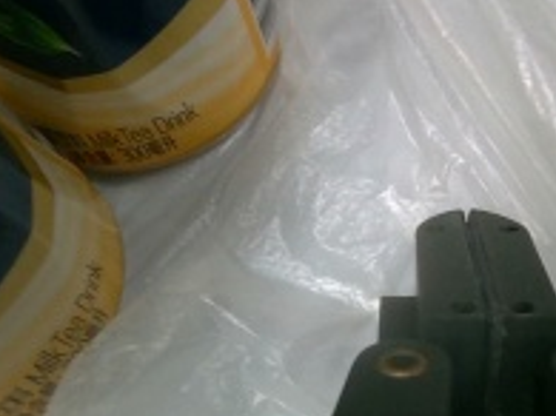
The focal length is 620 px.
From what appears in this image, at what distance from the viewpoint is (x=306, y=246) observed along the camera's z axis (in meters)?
0.100

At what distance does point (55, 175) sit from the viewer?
0.107 meters

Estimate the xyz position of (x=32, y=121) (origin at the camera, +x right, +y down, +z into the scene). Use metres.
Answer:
(-0.042, -0.015, 0.120)

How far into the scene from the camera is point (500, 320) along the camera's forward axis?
7.2 centimetres

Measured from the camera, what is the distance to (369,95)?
115 mm

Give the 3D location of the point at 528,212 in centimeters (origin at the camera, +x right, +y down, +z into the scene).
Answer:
(4.1, 0.1, 9.7)

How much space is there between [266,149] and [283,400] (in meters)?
0.056

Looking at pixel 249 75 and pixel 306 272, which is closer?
pixel 306 272

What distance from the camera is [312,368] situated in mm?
91

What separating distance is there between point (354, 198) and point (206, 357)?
0.125ft

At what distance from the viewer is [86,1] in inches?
3.89

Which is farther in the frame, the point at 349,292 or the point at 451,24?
the point at 451,24

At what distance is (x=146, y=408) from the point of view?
91 millimetres

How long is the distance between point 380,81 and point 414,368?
64 millimetres

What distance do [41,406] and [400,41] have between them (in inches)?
3.48

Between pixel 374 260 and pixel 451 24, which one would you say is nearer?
pixel 374 260

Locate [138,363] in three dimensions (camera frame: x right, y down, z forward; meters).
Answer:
(-0.023, 0.027, 0.113)

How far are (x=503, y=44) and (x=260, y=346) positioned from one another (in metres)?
0.075

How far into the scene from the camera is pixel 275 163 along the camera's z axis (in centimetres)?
12.7

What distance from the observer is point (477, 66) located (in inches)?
4.55

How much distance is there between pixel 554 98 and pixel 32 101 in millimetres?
92
